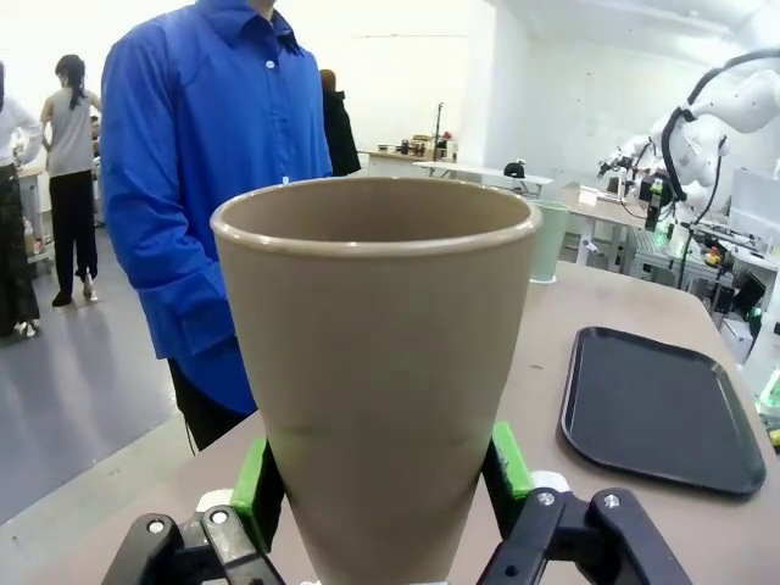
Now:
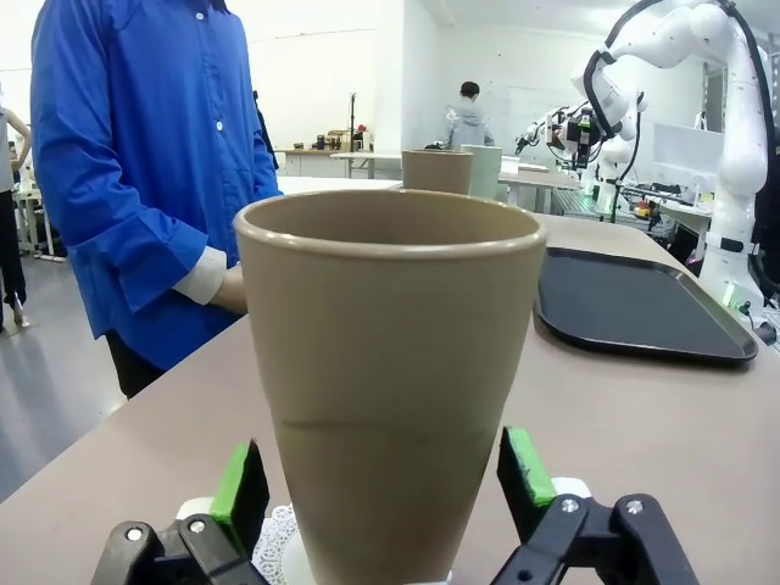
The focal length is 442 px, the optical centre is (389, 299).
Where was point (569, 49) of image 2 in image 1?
[658, 73]
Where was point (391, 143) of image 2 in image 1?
[474, 156]
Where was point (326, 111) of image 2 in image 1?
[413, 115]
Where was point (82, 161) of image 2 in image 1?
[148, 217]
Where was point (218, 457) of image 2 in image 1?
hidden
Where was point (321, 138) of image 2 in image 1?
[405, 143]
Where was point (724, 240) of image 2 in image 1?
[778, 325]
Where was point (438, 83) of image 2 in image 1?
[525, 97]
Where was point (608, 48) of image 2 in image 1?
[690, 105]
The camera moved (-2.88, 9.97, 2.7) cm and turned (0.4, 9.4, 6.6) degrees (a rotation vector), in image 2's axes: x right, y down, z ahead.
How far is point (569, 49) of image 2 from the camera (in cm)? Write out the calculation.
In image 1: (658, 73)
Lens distortion: too large to triangulate
Depth by eye ≈ 367.5 cm
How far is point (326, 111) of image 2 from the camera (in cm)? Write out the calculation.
In image 1: (413, 115)
Lens distortion: too large to triangulate
Depth by eye ≈ 386.9 cm
